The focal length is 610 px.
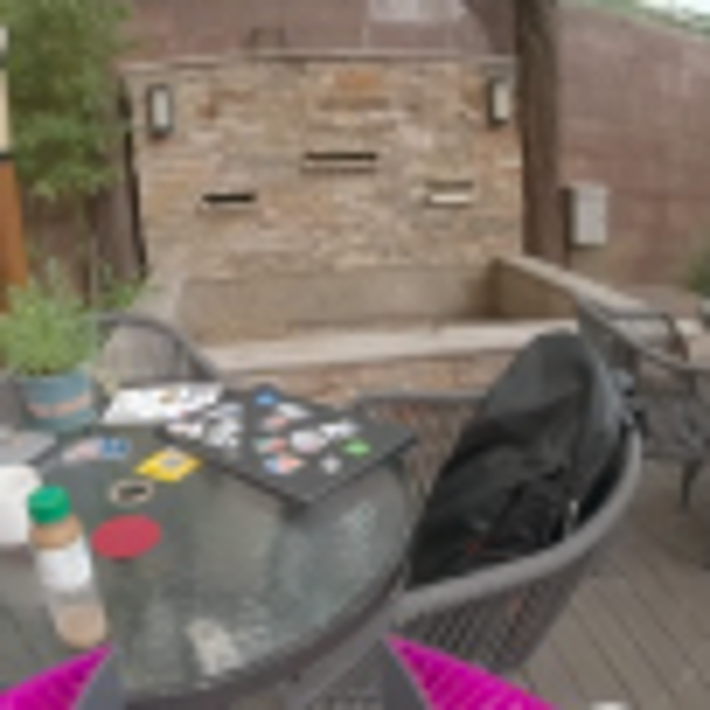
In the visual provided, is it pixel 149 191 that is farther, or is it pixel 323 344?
pixel 149 191

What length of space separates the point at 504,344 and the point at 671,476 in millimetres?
868

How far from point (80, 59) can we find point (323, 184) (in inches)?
67.48

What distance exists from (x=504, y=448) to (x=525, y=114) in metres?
3.645

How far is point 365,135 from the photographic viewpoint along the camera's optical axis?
12.381 feet

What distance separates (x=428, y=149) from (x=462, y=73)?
0.618m

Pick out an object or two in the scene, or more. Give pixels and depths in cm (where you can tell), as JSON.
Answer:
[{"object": "brick wall", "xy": [337, 142], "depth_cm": 374.9}, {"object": "black bag", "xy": [532, 462], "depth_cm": 80.2}, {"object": "red band", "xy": [128, 539]}, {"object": "round glass table", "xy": [288, 581]}]

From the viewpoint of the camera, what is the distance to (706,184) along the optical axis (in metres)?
4.615

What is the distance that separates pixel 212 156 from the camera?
360.5 centimetres

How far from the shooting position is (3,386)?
4.156 feet

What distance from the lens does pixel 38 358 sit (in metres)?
0.943

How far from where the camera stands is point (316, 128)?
145.48 inches

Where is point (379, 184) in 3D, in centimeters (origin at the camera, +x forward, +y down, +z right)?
(389.3, -111.5, 18.7)

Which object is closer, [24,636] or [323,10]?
[24,636]

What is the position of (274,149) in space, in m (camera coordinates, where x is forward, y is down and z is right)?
(3.675, -1.302, -0.462)

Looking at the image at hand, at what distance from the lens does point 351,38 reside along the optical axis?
12.046 ft

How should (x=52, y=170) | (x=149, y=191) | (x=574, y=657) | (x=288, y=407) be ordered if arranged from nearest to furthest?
(x=288, y=407) < (x=574, y=657) < (x=52, y=170) < (x=149, y=191)

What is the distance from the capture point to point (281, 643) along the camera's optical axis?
536 millimetres
